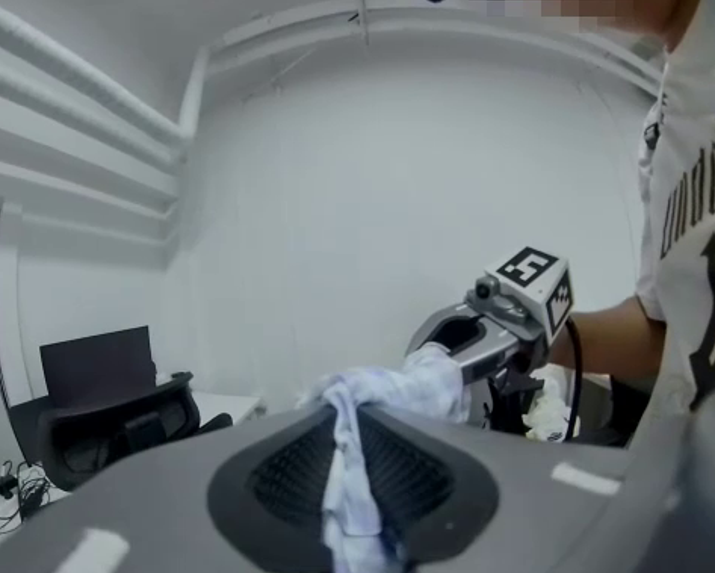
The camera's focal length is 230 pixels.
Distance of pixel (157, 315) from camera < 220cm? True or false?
True.
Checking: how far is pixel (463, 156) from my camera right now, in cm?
About 111.1cm.
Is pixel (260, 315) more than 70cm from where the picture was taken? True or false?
True.
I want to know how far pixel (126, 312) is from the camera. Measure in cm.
Estimated at 83.7cm.
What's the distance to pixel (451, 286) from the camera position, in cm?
Depth: 111.7cm.
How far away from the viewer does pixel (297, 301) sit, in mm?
I'd say 1173mm.
